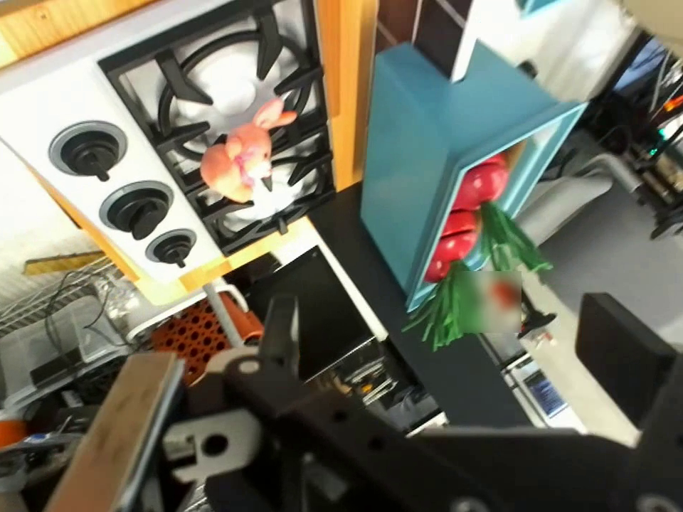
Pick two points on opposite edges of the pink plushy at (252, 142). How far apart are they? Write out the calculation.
True span ≈ 8.1 cm
Edge pixels: (215, 190), (283, 105)
Span in the image = √((283 − 215)² + (190 − 105)²) = 109 px
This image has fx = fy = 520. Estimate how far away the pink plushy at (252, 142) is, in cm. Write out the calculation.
Distance = focal length × true span / span in the image = 520 × 8.1 / 109 = 38.6 cm
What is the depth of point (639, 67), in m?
2.110
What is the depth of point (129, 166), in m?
0.376
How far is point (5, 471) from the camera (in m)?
1.232
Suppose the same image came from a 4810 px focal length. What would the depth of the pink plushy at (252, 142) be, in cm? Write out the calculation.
Distance = focal length × true span / span in the image = 4810 × 8.1 / 109 = 357.4 cm
